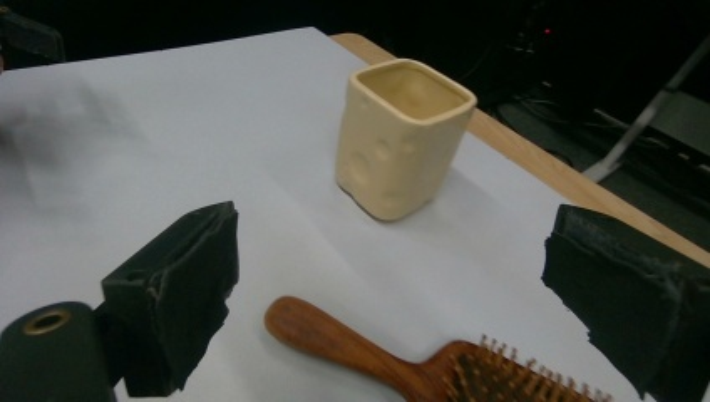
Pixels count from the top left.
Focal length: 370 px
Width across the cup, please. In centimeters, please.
Best guess: 9.8 centimetres.

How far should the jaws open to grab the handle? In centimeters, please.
Somewhere near 2.2 centimetres.

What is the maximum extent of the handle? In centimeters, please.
Approximately 10.4 centimetres.

